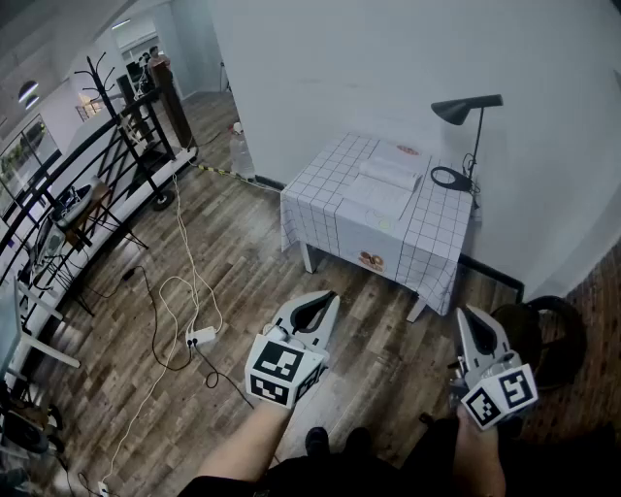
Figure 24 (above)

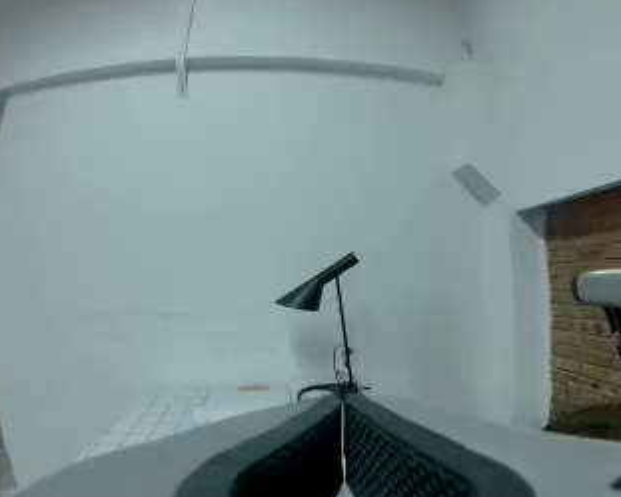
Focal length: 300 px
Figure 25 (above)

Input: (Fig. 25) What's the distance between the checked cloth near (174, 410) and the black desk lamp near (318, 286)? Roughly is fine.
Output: 64 cm.
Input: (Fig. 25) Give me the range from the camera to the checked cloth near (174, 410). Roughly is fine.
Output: 90 cm.
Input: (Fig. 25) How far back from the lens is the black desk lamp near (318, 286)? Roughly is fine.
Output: 102 cm.
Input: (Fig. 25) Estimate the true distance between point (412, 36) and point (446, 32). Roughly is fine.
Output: 24 cm.
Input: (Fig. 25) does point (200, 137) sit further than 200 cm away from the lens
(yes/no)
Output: No.
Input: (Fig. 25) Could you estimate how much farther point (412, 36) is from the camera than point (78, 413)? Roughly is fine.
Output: 28 cm.
